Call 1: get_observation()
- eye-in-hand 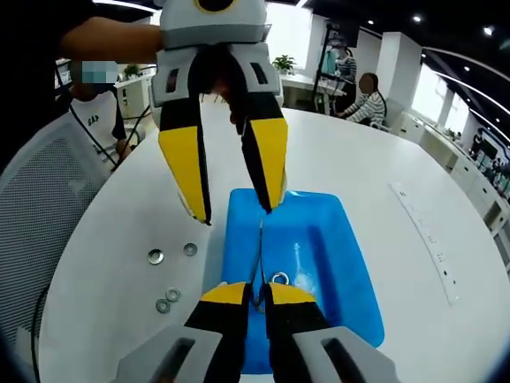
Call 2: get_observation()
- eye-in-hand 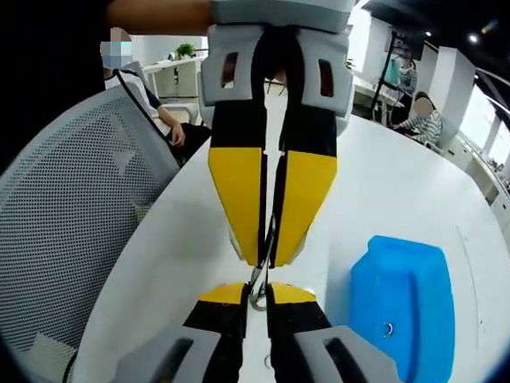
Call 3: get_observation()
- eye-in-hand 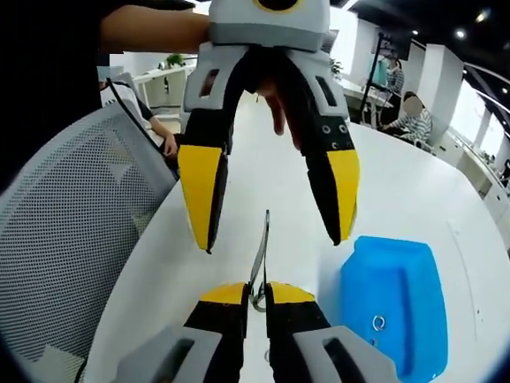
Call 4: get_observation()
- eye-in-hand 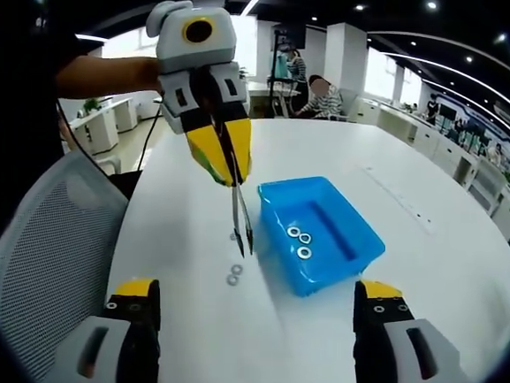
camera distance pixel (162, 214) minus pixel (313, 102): -171.2 centimeters
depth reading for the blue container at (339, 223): 26.7 centimeters
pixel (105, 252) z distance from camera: 22.4 centimeters
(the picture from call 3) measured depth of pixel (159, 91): 283.6 centimeters
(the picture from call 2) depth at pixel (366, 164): 33.1 centimeters
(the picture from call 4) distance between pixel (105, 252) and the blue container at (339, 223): 38.6 centimeters
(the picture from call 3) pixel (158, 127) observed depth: 78.1 centimeters
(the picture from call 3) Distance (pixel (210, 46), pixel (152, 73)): 330.3 centimeters
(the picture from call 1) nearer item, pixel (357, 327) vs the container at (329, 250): pixel (357, 327)
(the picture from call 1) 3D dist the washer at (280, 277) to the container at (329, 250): 6.5 centimeters
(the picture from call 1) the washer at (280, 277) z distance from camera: 17.3 centimeters
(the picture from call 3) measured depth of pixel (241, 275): 18.0 centimeters
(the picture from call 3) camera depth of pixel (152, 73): 227.7 centimeters
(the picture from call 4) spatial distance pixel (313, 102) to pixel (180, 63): 224.4 centimeters
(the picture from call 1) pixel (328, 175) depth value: 33.2 centimeters
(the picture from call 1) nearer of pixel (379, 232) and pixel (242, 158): pixel (379, 232)
